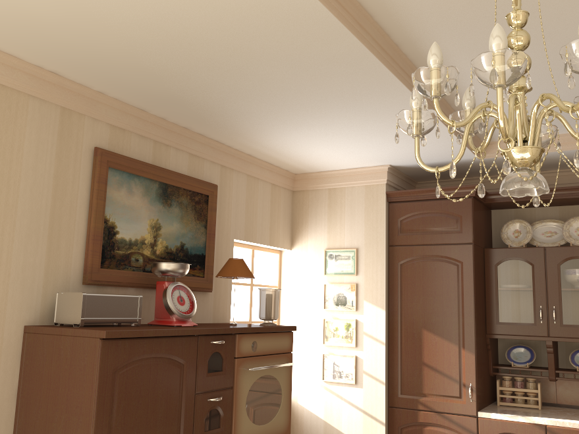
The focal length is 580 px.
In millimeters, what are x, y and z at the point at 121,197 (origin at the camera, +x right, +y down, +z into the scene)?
(-878, -104, 3059)

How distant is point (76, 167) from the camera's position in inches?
112

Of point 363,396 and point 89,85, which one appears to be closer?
point 89,85

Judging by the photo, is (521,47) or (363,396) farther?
(363,396)

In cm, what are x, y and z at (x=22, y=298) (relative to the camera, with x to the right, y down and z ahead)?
(-117, 36, 257)

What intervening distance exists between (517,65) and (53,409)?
7.20 ft

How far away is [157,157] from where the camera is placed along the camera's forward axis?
3.33 metres

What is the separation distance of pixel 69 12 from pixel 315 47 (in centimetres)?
94

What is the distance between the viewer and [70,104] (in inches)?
111

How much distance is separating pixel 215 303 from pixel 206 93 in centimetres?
142

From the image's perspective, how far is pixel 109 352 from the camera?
2349 mm

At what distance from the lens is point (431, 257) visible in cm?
405

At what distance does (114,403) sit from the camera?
237cm

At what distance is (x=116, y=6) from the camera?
2080mm

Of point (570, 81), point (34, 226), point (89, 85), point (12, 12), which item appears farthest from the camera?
point (89, 85)

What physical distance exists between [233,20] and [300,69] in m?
0.50

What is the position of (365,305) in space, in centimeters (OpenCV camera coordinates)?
(54, 64, 420)

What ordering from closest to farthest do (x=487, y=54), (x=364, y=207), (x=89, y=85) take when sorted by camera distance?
(x=487, y=54), (x=89, y=85), (x=364, y=207)

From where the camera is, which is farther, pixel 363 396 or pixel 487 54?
pixel 363 396

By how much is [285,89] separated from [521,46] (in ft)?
5.45

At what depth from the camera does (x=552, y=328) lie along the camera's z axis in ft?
12.7

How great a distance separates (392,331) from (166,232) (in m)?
1.77

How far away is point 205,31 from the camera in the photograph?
7.37ft
